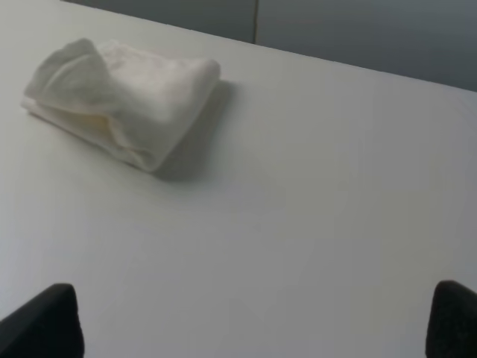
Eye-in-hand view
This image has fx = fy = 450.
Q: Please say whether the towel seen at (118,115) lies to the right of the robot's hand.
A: No
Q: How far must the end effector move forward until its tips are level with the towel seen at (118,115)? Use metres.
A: 0.339
